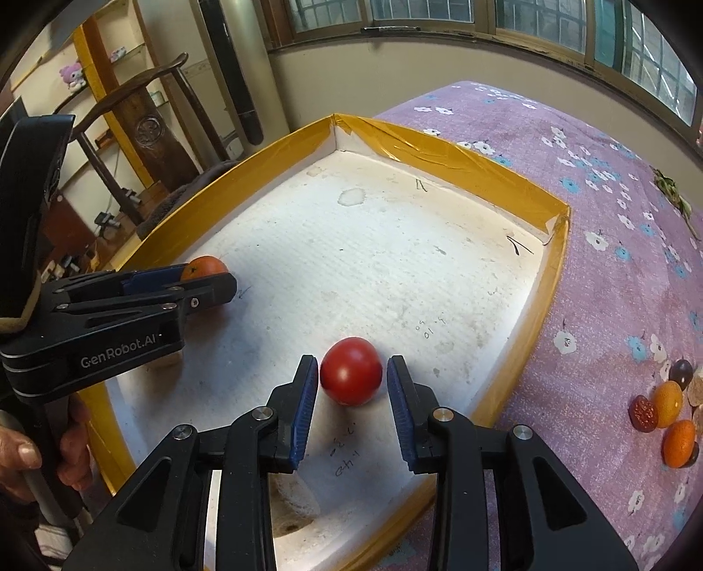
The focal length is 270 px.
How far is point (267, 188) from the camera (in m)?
0.22
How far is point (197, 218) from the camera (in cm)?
18.5
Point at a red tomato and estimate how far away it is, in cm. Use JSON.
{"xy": [351, 371], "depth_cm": 10.7}
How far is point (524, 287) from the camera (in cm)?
15.0
